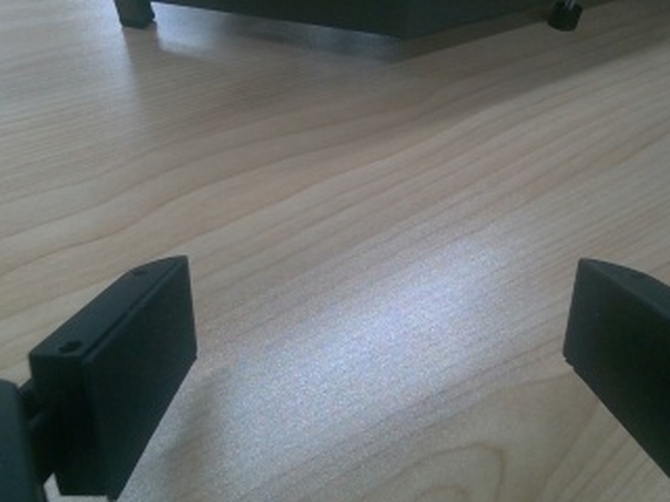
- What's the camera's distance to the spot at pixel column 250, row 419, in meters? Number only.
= 0.114
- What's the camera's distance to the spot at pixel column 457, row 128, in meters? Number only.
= 0.197
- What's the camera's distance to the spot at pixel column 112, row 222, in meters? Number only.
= 0.151
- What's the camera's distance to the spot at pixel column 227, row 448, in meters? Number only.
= 0.109
